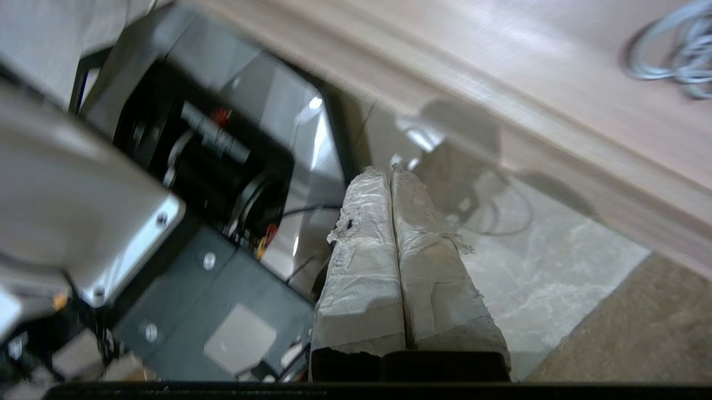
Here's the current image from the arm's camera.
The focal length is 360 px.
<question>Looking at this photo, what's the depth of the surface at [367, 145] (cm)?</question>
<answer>72.0 centimetres</answer>
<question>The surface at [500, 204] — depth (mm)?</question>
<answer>673 millimetres</answer>
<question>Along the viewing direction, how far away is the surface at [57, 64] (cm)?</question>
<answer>80.9 centimetres</answer>
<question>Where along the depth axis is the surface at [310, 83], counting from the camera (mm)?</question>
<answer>472 millimetres</answer>
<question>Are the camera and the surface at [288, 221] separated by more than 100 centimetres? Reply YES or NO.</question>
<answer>NO</answer>
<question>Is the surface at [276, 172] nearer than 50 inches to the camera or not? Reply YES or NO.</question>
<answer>YES</answer>
